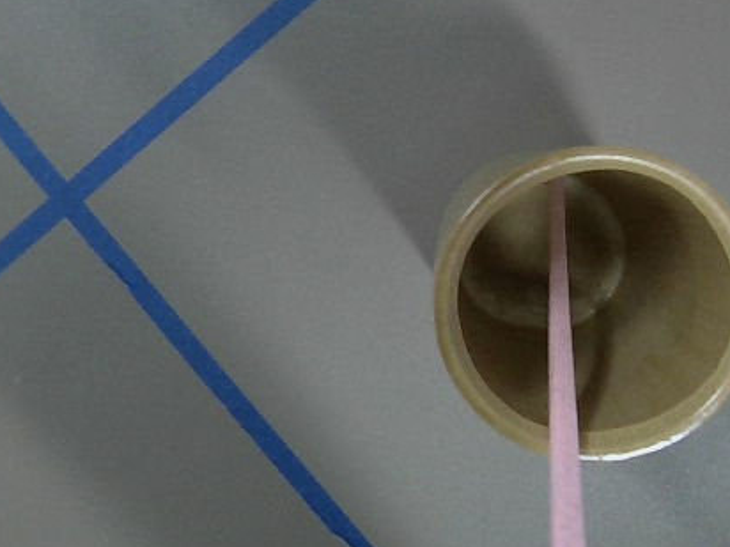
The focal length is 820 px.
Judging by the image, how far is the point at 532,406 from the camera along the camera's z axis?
228 mm

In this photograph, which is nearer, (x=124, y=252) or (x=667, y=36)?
(x=667, y=36)

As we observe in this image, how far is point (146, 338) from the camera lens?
0.351m

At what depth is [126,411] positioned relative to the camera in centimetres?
35.7

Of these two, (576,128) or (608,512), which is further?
(608,512)

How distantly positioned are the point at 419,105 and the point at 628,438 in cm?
16.6

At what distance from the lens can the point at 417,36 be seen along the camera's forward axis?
32.1 centimetres

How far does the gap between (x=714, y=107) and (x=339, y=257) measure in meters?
0.161

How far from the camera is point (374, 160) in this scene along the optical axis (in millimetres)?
330

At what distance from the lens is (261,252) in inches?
13.42

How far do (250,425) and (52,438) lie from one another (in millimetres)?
87

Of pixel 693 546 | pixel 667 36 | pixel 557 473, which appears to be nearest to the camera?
pixel 557 473

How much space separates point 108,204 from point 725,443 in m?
0.273

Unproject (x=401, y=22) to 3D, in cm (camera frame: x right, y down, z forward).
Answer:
(1.4, -10.0, 32.1)

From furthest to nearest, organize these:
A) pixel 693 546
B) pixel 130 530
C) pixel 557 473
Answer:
1. pixel 130 530
2. pixel 693 546
3. pixel 557 473

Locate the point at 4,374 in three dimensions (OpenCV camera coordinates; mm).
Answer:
(-154, 43, 360)

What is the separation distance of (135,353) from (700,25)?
10.44 inches

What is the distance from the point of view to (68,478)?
0.365 metres

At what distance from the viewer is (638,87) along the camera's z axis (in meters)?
0.315

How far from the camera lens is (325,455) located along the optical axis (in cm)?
35.2

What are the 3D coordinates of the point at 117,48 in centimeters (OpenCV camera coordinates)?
(-10.0, -9.1, 33.3)
